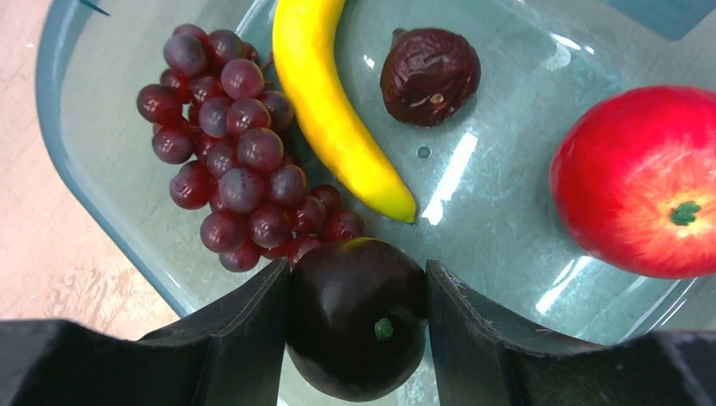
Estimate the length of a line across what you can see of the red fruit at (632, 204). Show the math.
Physical size ≈ 7.2 cm
Endpoints: (632, 90), (632, 271)
Size in pixels = 271 − 90 = 181 px
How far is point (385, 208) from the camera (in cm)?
20.0
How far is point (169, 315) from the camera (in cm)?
26.2
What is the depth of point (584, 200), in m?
0.143
